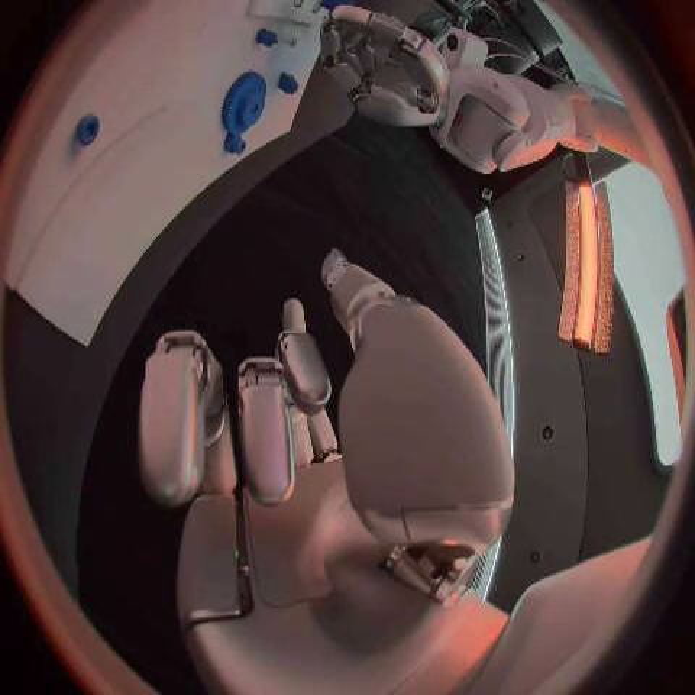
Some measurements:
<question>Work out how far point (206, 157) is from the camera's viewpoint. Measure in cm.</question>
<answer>14.4</answer>
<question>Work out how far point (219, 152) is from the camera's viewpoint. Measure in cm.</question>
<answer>15.9</answer>
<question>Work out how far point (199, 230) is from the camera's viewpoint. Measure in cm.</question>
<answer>22.1</answer>
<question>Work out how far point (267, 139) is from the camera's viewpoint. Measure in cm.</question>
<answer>22.7</answer>
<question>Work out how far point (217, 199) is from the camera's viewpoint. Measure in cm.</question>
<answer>22.1</answer>
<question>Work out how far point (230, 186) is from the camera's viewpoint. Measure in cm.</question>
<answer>23.2</answer>
